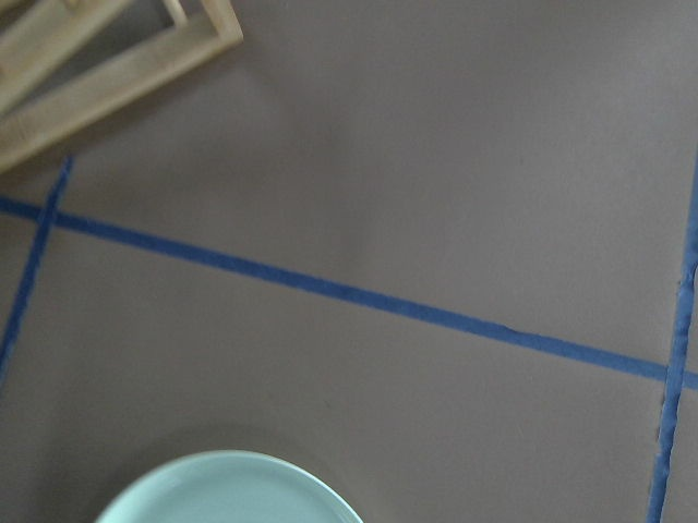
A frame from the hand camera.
(1) What's the depth of the point at x=176, y=289 in this frame, in millimeters? Don't use digits.
Solution: three hundred fourteen millimetres
(2) What is the direct line distance between the point at x=97, y=411 and the point at x=377, y=264, in millimeters? Don't use digits.
Solution: one hundred ninety-four millimetres
(3) Looking at this photo, what's the depth of the point at x=20, y=372, in millimeters? Don't use digits.
Solution: three hundred fourteen millimetres
